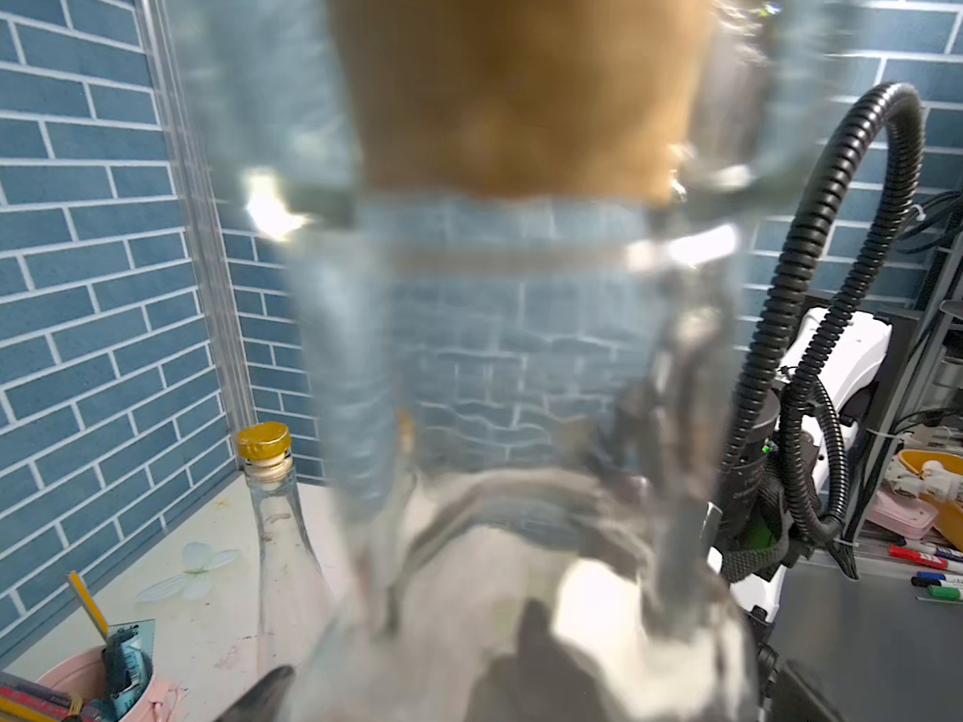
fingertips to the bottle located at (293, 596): 30.9 cm
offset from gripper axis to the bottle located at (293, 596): left by 17.2 cm and down by 18.2 cm
